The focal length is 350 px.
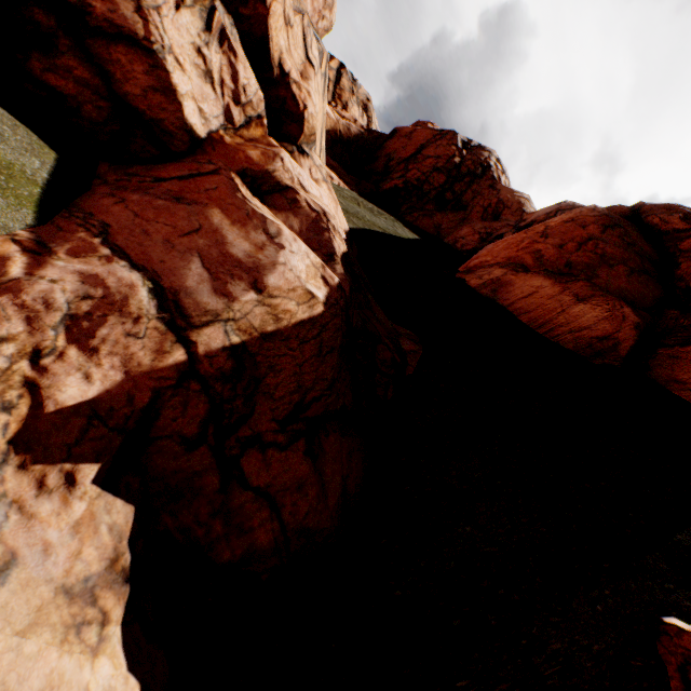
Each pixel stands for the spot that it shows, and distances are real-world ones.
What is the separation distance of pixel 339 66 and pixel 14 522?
66.1 m

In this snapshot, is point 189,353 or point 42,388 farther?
point 189,353

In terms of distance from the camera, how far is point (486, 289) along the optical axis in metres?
15.1

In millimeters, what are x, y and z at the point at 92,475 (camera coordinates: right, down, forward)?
(-3195, 1642, 4359)

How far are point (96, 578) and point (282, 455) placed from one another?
294 cm

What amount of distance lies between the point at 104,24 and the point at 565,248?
53.2 ft

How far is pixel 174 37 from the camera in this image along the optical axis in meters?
8.05

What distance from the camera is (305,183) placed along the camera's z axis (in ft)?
32.5

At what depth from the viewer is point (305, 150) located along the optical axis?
44.7 ft

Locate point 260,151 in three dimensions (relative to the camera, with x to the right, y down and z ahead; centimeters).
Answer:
(-224, -511, 912)

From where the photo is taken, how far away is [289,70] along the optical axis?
1153 cm

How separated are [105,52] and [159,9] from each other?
1.68m

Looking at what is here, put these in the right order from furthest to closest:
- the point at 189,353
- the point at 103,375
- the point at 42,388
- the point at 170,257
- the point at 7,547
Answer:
the point at 170,257 > the point at 189,353 > the point at 103,375 > the point at 42,388 > the point at 7,547

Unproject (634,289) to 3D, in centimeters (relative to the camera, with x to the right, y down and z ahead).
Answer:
(1156, -223, 1383)

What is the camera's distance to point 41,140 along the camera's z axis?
723 centimetres

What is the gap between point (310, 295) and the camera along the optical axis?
6.94m

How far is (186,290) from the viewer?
5762 millimetres

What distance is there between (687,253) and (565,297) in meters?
5.05

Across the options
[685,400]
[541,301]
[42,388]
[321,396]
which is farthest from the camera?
[541,301]

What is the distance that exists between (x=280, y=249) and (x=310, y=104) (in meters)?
8.80

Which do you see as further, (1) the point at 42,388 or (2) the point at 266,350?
(2) the point at 266,350

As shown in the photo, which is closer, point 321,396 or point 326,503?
point 326,503

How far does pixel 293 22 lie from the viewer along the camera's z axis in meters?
11.8
